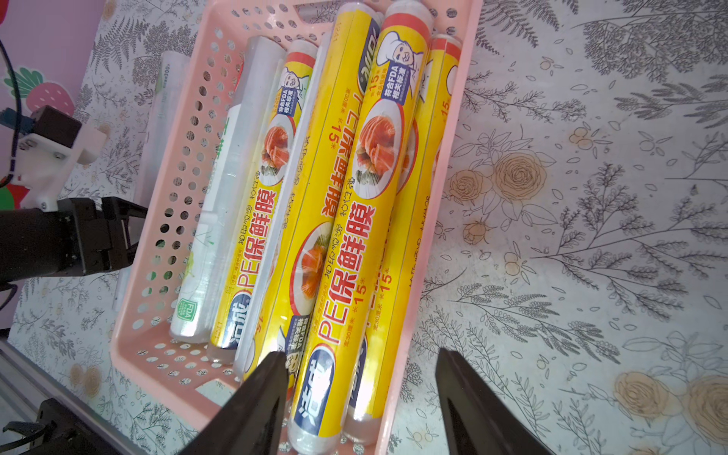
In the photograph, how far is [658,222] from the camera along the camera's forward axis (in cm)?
18.2

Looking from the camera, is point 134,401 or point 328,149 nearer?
point 328,149

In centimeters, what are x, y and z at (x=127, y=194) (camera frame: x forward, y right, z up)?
(38.8, -35.3, 4.1)

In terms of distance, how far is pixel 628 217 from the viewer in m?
0.188

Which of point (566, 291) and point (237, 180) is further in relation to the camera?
point (237, 180)

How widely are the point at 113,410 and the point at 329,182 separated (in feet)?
1.385

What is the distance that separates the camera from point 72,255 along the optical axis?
232 millimetres

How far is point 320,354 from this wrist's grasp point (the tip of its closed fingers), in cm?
9.3

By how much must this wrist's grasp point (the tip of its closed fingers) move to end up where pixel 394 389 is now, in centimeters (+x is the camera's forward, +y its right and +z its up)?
(5.6, 2.0, -4.1)

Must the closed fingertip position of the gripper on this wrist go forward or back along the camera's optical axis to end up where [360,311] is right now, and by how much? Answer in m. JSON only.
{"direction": "forward", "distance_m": 0.087}

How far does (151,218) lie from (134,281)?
0.191ft

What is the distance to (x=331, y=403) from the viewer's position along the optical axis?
0.175m

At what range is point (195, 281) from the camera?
0.849 ft

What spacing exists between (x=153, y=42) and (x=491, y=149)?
54.2 cm

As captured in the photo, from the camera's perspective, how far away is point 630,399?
6.87 inches

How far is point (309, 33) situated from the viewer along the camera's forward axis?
25.3 cm

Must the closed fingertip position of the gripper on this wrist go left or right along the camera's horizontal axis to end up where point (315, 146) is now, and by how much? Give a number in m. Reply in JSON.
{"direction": "left", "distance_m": 0.035}

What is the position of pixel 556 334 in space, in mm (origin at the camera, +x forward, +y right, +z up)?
(193, 149, -79)

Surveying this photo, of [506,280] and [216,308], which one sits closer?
[506,280]

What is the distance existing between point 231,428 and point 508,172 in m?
0.240

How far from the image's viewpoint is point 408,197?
20.0cm

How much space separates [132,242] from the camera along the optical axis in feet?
0.970

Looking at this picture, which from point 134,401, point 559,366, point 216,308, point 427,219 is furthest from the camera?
point 134,401

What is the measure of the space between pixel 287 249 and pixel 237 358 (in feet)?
0.380

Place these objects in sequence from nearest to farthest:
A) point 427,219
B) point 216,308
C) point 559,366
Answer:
1. point 427,219
2. point 559,366
3. point 216,308

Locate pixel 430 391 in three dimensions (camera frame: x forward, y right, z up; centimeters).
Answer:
(21.6, 6.0, -13.3)

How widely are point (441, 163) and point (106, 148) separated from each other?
1.796ft
